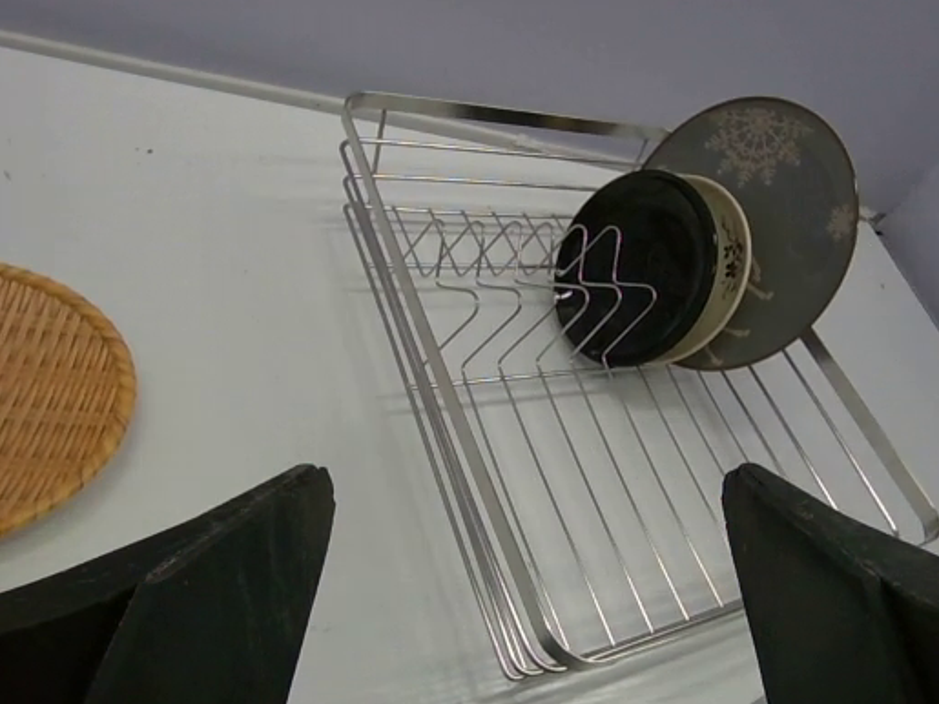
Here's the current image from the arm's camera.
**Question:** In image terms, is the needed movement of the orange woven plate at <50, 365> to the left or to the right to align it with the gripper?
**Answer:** right

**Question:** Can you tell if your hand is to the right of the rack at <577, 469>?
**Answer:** no

